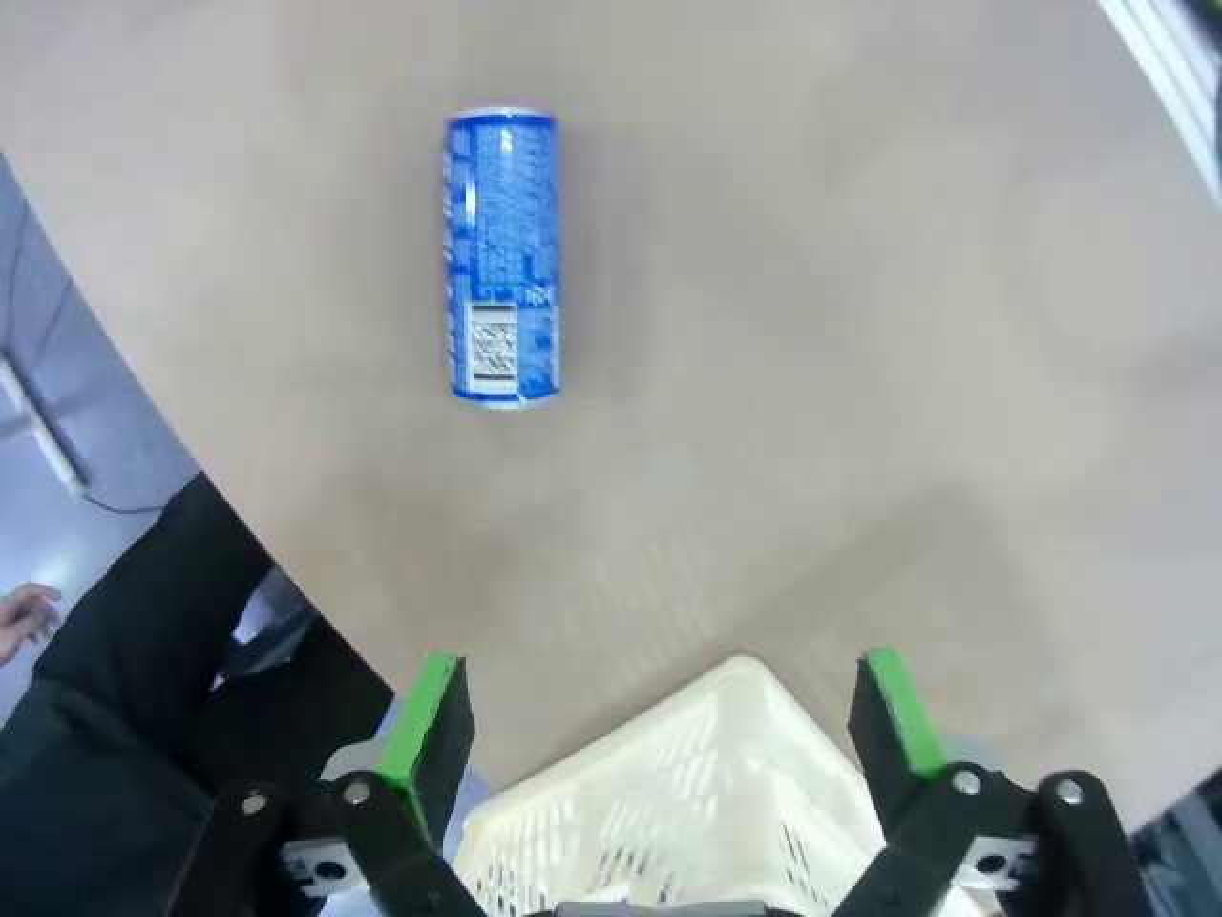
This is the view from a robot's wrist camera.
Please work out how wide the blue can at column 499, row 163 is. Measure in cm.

The blue can at column 499, row 163: about 5.0 centimeters.

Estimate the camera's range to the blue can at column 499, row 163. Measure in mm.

I'd say 273 millimeters.

